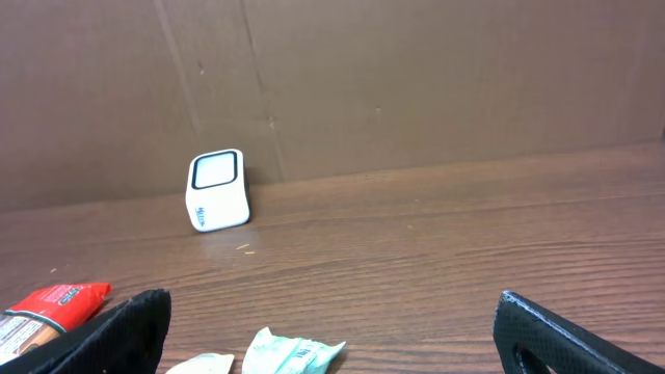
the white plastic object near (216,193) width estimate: 9.1 centimeters.
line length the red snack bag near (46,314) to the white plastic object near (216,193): 23.7 centimeters.
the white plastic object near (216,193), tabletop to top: 8.8 centimeters.
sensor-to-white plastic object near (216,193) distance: 50.8 centimeters.
